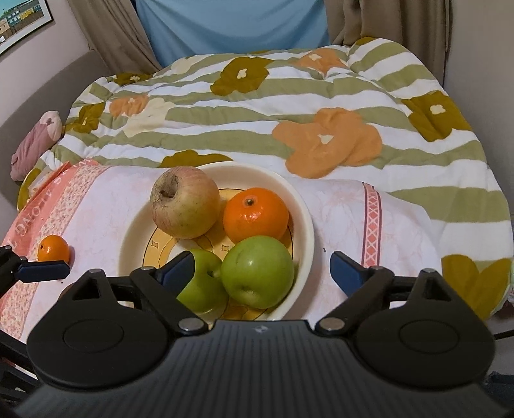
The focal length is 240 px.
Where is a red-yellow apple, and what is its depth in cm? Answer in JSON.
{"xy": [184, 206], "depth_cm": 20.2}
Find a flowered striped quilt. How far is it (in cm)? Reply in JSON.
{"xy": [288, 105], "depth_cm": 66.6}
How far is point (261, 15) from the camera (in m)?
1.066
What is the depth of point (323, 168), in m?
0.523
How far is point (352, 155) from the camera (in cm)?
51.8
